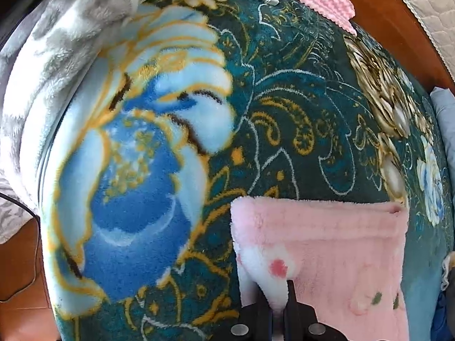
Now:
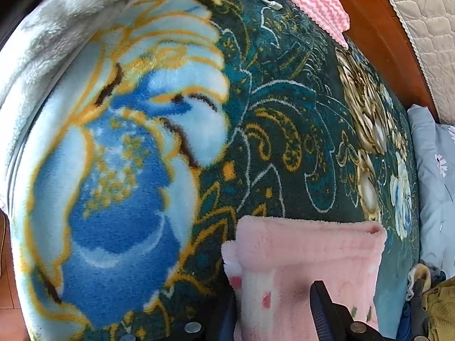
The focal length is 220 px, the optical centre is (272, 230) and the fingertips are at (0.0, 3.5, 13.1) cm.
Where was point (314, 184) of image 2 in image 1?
[330, 167]
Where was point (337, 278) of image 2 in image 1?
[356, 260]
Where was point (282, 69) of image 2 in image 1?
[286, 59]
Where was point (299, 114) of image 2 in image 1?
[308, 100]
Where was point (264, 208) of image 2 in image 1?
[276, 190]
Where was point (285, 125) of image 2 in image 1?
[293, 111]
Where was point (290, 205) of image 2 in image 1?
[304, 187]
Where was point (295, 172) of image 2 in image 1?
[308, 156]
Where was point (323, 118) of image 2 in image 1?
[335, 102]
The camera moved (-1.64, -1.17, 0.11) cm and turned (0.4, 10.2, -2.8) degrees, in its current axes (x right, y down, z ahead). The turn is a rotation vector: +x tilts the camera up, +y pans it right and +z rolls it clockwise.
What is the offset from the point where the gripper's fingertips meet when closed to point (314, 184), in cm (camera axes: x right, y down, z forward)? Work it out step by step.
Match in image 1: (330, 167)
Lens distortion: too large to triangulate
Depth by eye ≈ 18.4 cm
Right of the camera ≈ 3.6 cm
Down from the camera ≈ -4.0 cm
From the fingertips = (right, down, depth) - fingertips = (3.6, -4.0, 18.4) - (0.0, 3.5, 13.1) = (3.6, -7.5, 5.3) cm
Is that point where the fingertips would close? no
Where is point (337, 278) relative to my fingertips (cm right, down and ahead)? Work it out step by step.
Match in image 1: (356, 260)
Lens distortion: small
With the camera's turn undone = (356, 260) rotated by (-0.4, -10.2, 2.8) degrees = (312, 263)
Disparity in x = 312 - 337 = -25 px
Pixels from centre = 312 - 272 = 40 px
Depth = (focal length * move right - pixels from centre * move ahead) / disparity = (220 * (-1.64) - 40 * 0.11) / (-25) = (-360.8 - 4.4) / (-25) = -365.2 / (-25) = 14.6 cm
Right of the camera ≈ 4.5 cm
Down from the camera ≈ 3.3 cm
From the fingertips = (right, down, depth) - fingertips = (4.5, 3.3, 14.6) - (0.0, 3.5, 13.1) = (4.5, -0.2, 1.5) cm
Is that point where the fingertips would close? maybe
